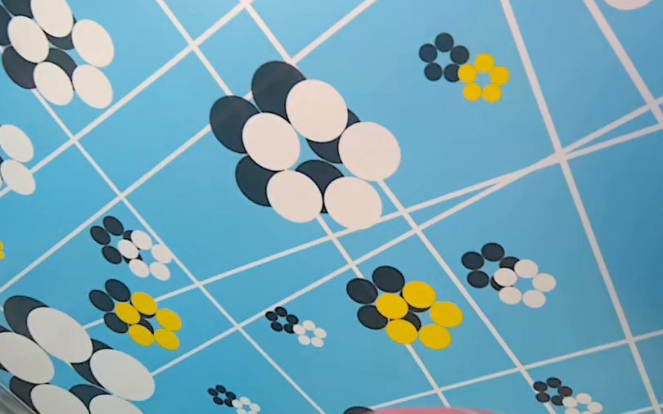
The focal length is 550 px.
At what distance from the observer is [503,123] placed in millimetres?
425

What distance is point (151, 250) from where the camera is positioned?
619 millimetres

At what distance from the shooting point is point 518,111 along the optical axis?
0.416 metres

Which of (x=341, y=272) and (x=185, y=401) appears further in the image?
(x=185, y=401)

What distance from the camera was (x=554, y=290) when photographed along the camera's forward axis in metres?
0.500

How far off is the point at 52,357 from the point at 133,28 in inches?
19.51

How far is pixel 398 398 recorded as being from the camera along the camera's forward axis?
640 millimetres

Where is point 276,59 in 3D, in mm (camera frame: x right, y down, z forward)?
(-44, -117, 451)

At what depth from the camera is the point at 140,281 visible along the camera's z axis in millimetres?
653

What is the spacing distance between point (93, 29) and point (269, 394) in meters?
0.444

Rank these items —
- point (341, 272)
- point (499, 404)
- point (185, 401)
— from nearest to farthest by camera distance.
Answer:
point (341, 272) < point (499, 404) < point (185, 401)

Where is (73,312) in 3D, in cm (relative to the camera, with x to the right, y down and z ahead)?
(-31.9, 12.0, 71.6)

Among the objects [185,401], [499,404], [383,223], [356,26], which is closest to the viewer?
[356,26]

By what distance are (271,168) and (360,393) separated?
0.287m

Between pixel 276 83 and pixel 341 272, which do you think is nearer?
pixel 276 83

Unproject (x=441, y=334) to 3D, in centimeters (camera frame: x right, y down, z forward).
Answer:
(11.5, 11.9, 56.9)

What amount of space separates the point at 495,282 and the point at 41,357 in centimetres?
62.2

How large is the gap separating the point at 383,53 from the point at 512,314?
0.887 ft

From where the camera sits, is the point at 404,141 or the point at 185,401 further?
the point at 185,401

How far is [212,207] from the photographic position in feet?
1.844

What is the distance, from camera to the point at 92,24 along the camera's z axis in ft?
1.586

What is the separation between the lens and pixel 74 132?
0.558 meters

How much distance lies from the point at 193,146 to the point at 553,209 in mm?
330
